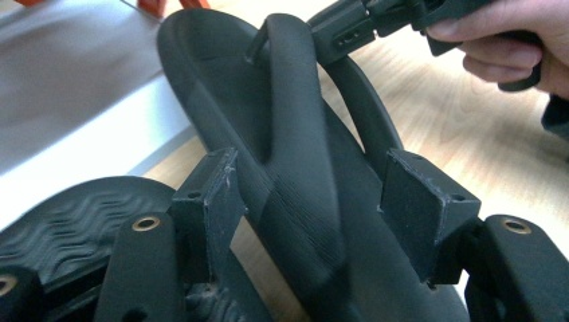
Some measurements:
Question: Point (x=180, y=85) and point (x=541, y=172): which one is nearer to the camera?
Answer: point (x=180, y=85)

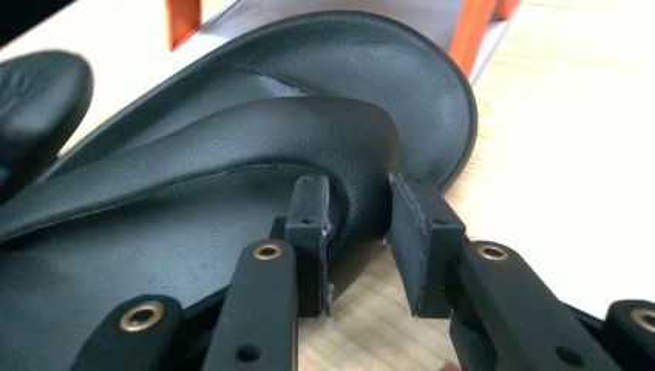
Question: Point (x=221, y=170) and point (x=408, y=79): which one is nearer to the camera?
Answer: point (x=221, y=170)

